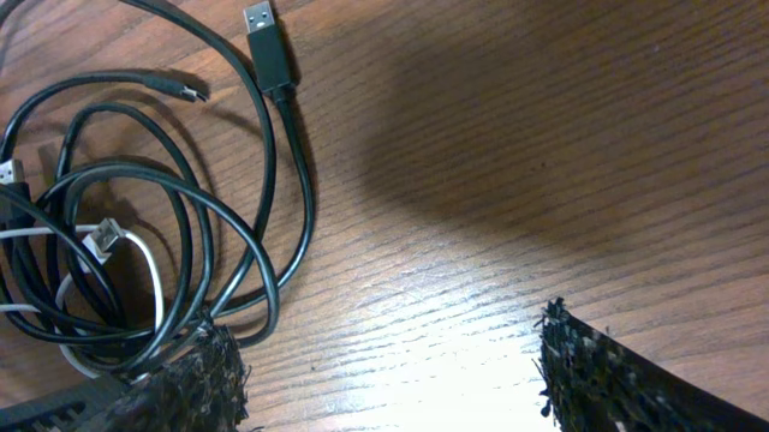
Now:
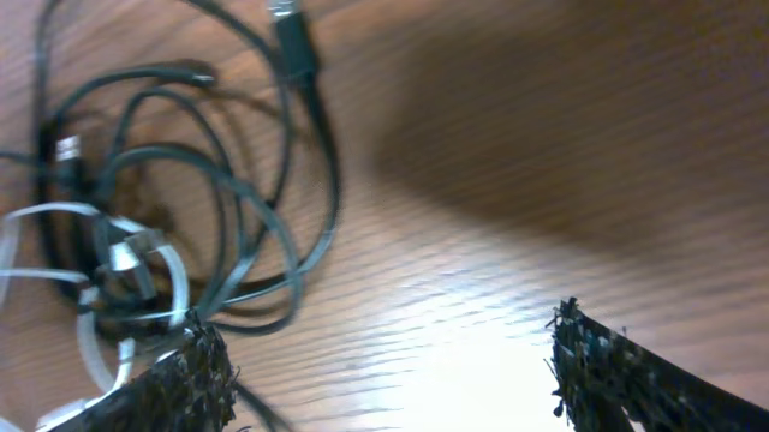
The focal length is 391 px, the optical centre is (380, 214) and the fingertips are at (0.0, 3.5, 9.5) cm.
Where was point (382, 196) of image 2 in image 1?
[358, 206]
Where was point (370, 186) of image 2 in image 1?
[345, 199]
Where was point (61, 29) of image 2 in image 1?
[13, 34]
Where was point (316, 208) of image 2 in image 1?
[294, 227]
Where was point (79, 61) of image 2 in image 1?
[31, 72]
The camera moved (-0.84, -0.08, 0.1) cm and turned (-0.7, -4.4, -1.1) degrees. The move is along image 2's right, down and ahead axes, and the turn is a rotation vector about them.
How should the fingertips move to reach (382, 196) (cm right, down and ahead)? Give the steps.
Match in image 1: (358, 206)
Lens distortion: small
Corrected for the turn = (358, 206) rotated by (0.7, 4.4, 1.1) degrees = (388, 201)
Shift in x = 388 - 382 = 6 px, too small to triangulate
Estimated depth ~ 16.5 cm
Right of the camera = (x - centre x) * depth / focal length = (382 - 380) * 16.5 / 391 = 0.1 cm
Down from the camera = (y - centre y) * depth / focal length = (196 - 214) * 16.5 / 391 = -0.8 cm
From the fingertips = (right, down, depth) - fingertips = (0.1, -0.8, 16.5) - (0.0, 3.5, 9.5) = (0.1, -4.3, 7.0) cm
Would the fingertips close on that exact spot? no
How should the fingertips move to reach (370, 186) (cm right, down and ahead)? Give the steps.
Match in image 1: (345, 199)
Lens distortion: small
Corrected for the turn = (345, 199) rotated by (0.7, 4.4, 1.1) degrees = (375, 194)
Shift in y = 194 - 186 = 8 px, too small to triangulate
Estimated depth ~ 16.6 cm
Right of the camera = (x - centre x) * depth / focal length = (370 - 380) * 16.6 / 391 = -0.4 cm
Down from the camera = (y - centre y) * depth / focal length = (186 - 214) * 16.6 / 391 = -1.2 cm
From the fingertips = (right, down, depth) - fingertips = (-0.4, -1.2, 16.6) - (0.0, 3.5, 9.5) = (-0.4, -4.7, 7.1) cm
Would the fingertips close on that exact spot? no
